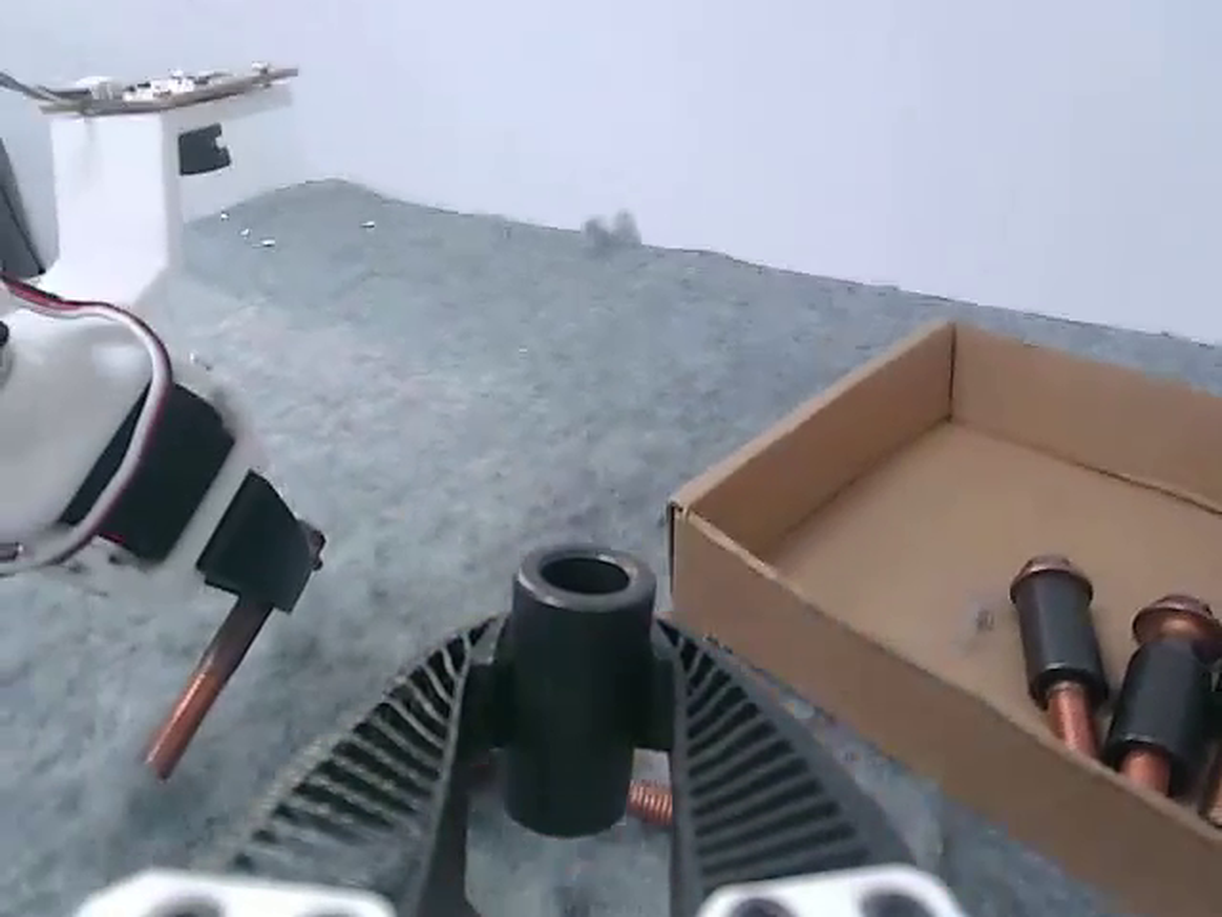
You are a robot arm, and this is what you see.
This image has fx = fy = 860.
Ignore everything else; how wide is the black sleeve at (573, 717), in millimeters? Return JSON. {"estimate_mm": 19}
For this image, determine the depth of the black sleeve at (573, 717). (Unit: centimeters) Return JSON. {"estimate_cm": 10.8}
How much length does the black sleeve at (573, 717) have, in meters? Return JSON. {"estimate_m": 0.038}
